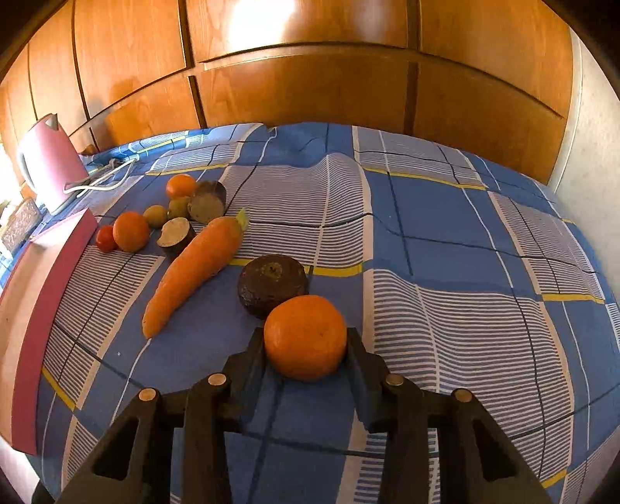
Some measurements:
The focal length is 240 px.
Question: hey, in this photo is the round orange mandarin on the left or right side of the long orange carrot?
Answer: right

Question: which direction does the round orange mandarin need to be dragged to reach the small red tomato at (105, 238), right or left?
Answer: left

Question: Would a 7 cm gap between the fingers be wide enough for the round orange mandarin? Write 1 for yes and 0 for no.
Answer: 1

